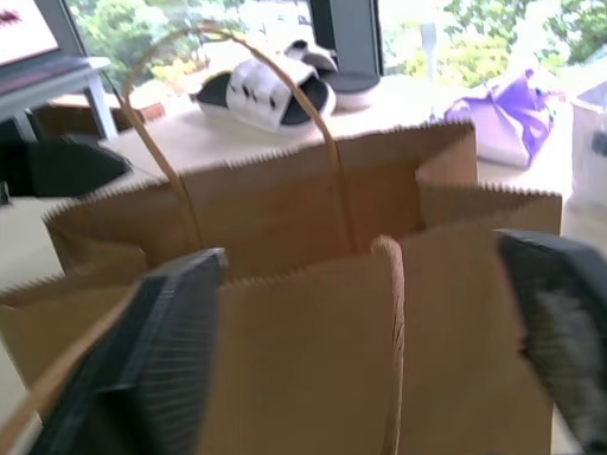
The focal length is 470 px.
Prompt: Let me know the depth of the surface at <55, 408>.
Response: About 6.4cm.

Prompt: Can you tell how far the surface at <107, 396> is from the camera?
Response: About 6.4cm.

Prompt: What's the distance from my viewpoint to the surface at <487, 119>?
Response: About 44.7cm.

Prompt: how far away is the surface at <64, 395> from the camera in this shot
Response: About 6.5cm.

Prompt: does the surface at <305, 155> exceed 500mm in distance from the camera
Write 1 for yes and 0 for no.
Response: 0

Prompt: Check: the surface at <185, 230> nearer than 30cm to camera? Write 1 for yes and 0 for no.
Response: 1

